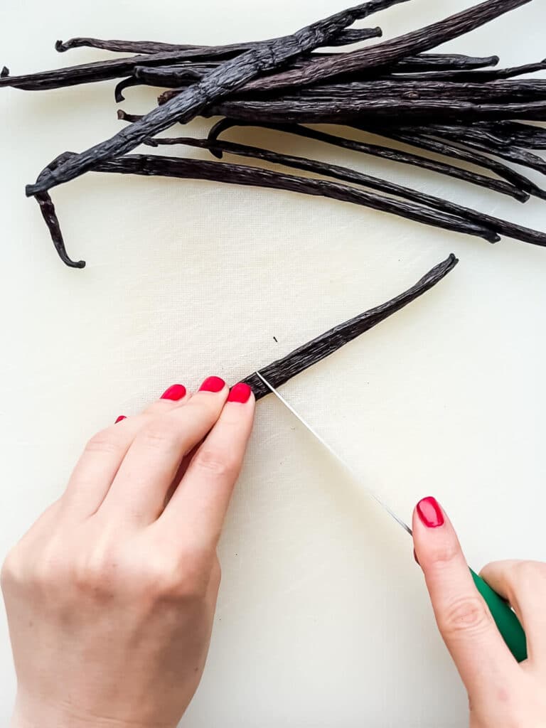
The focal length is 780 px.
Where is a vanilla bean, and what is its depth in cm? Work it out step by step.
Location: (271, 181)
Opposite edges: (53, 163), (497, 236)
Size in the image = √((497 − 53)² + (236 − 163)²) = 450 px
Physical size ≈ 18.2 cm
Depth = focal length × physical size ÷ size in the image = 780 × 18.2 ÷ 450 = 31.5 cm
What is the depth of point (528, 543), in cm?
32.4
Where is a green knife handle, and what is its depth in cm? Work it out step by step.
Location: (504, 618)
Opposite edges: (471, 569), (526, 658)
Size in the image = √((526 − 471)² + (658 − 569)²) = 105 px
Physical size ≈ 3.6 cm
Depth = focal length × physical size ÷ size in the image = 780 × 3.6 ÷ 105 = 26.7 cm
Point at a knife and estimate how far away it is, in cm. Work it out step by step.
Location: (483, 587)
Opposite edges: (256, 373), (525, 642)
Size in the image = √((525 − 256)² + (642 − 373)²) = 380 px
Physical size ≈ 13.1 cm
Depth = focal length × physical size ÷ size in the image = 780 × 13.1 ÷ 380 = 26.9 cm
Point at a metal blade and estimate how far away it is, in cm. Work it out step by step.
Location: (335, 454)
Opposite edges: (256, 372), (411, 534)
Size in the image = √((411 − 256)² + (534 − 372)²) = 224 px
Physical size ≈ 9.1 cm
Depth = focal length × physical size ÷ size in the image = 780 × 9.1 ÷ 224 = 31.7 cm
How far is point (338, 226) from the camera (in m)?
0.33
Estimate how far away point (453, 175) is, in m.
0.32
